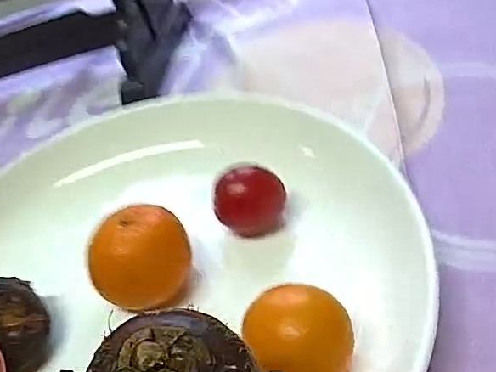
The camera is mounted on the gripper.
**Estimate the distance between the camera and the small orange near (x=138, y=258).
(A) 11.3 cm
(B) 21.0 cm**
(B) 21.0 cm

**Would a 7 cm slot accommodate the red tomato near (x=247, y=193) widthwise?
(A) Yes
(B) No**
(A) Yes

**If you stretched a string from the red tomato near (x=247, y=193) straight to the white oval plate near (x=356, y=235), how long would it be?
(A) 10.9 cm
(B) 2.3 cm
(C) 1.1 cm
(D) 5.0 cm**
(D) 5.0 cm

